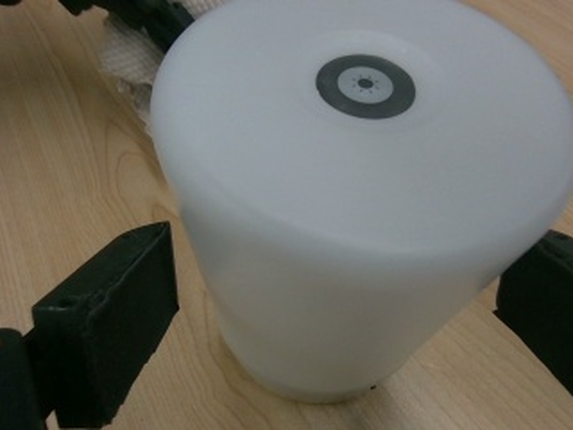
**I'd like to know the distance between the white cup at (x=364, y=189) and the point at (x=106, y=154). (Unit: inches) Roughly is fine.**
Around 8 in, point to point.

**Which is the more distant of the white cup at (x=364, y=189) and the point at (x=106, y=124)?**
The point at (x=106, y=124) is more distant.

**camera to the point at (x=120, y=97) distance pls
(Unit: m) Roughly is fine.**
0.25 m or so.

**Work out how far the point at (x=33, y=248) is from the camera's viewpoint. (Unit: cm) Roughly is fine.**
It's roughly 19 cm from the lens.

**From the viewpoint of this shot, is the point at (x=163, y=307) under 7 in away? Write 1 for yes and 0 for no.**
1

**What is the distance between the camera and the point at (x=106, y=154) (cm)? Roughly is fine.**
22 cm from the camera.

